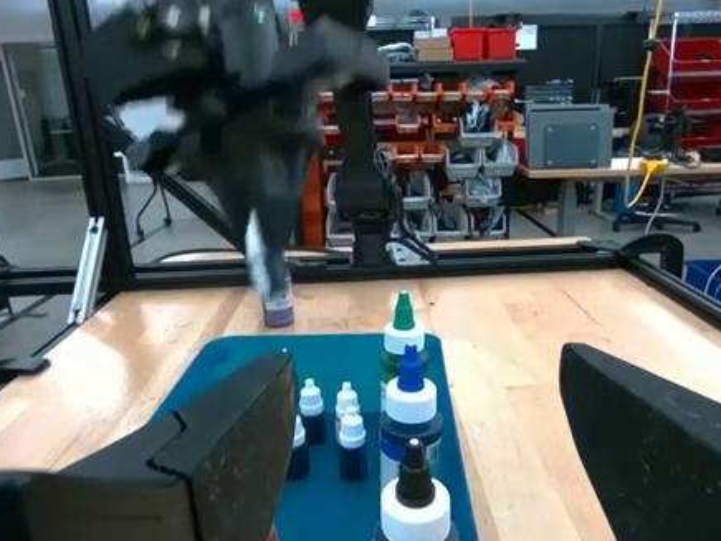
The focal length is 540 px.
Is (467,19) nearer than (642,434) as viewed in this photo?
No

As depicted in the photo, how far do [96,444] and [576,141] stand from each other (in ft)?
7.108

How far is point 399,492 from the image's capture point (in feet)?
0.743

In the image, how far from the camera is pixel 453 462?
1.250 ft

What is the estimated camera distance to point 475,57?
7.067 ft

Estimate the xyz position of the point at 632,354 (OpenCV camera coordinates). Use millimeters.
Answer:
(269, 83, 518)

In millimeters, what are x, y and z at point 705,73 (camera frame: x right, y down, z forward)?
(2238, -1277, 3375)

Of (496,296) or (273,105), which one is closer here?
(273,105)

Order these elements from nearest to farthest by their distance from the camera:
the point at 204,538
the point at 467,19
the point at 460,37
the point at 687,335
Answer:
the point at 204,538
the point at 687,335
the point at 460,37
the point at 467,19

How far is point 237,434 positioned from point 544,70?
13.595 feet

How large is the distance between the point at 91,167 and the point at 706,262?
291.1 centimetres

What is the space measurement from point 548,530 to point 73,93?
72.1 centimetres

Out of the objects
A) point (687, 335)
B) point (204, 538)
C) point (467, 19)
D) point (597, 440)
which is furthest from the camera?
point (467, 19)

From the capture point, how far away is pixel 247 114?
303 mm

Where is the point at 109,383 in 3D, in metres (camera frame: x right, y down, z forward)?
(-0.240, 0.108, 0.520)

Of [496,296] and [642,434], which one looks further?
[496,296]

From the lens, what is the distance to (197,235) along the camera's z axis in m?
3.609

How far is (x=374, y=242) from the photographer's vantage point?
76.9 cm

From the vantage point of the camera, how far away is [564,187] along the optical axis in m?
2.594

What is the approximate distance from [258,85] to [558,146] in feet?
6.927

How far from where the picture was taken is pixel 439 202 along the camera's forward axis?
2396 millimetres

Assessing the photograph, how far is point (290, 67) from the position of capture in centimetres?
29.0

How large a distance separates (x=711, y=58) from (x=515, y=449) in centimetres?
400.9
